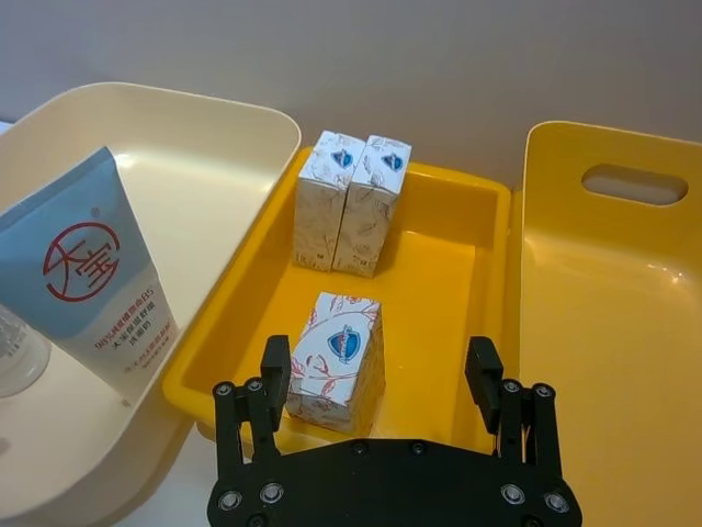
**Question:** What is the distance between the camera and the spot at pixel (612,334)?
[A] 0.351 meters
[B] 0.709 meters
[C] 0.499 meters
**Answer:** A

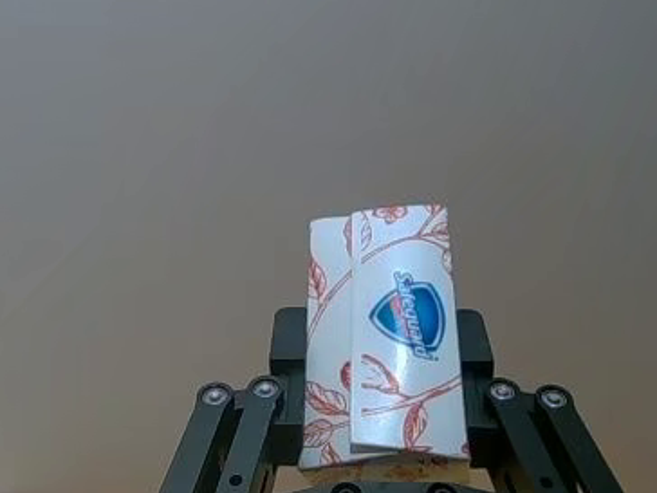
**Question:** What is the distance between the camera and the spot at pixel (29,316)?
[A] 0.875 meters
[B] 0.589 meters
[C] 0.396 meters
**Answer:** C

